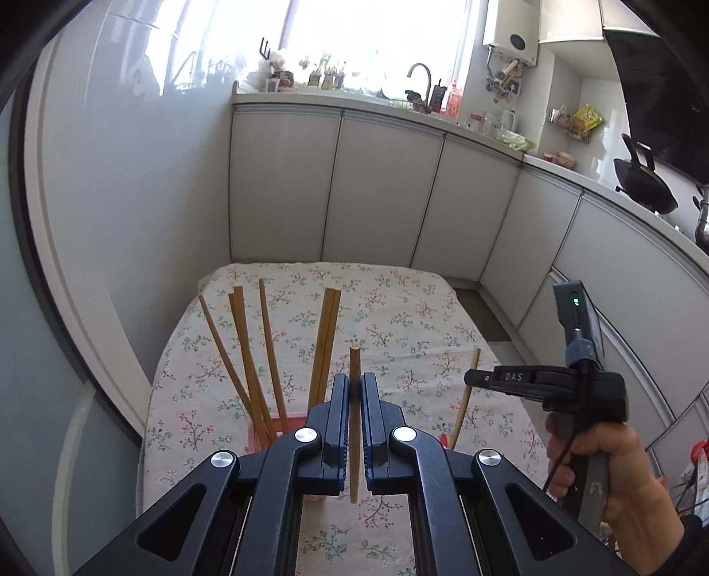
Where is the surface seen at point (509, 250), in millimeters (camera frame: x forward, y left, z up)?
(1064, -688, 272)

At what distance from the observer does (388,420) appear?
0.288 feet

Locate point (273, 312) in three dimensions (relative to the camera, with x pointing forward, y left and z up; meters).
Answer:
(0.507, 0.158, -0.002)

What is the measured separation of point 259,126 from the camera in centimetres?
77.0

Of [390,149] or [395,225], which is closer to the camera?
[390,149]

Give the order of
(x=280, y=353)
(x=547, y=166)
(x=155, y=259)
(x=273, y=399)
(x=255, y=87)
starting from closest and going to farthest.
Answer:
(x=273, y=399) → (x=280, y=353) → (x=155, y=259) → (x=547, y=166) → (x=255, y=87)

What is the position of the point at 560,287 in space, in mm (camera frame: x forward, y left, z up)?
(185, -175, 20)

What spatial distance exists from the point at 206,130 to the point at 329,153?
45.4 cm

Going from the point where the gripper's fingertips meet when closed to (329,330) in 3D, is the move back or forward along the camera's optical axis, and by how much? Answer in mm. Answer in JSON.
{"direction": "forward", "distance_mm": 101}

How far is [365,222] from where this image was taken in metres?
1.059

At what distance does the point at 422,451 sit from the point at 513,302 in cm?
118.8

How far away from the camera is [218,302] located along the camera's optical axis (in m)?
0.490

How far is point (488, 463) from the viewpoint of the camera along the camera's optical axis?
0.062 meters

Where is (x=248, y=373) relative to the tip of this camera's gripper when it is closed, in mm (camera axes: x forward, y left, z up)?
(77, 88, -16)

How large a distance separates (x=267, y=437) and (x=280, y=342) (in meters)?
0.243

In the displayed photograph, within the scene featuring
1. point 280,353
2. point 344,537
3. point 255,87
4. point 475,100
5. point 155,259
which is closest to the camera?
point 344,537

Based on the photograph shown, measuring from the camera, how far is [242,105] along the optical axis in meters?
0.705

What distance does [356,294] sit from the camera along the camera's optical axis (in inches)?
23.55

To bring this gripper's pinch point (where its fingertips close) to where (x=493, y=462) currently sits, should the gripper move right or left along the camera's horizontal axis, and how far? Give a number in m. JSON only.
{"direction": "right", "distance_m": 0.039}

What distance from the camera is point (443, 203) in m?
1.033

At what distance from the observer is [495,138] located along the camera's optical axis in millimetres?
1133

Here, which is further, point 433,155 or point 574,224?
point 433,155

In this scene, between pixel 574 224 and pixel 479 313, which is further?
pixel 479 313

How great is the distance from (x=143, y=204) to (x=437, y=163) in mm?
988

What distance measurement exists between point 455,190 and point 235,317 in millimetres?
1073

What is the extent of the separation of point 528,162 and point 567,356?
1.127m

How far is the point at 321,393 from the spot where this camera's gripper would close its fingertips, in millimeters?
119
